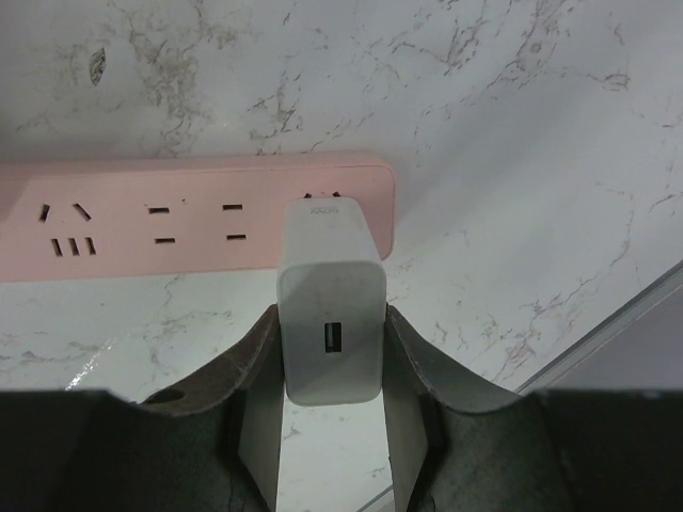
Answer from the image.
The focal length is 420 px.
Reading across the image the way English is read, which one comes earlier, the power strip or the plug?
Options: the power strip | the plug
the power strip
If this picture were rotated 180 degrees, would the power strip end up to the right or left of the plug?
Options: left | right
right
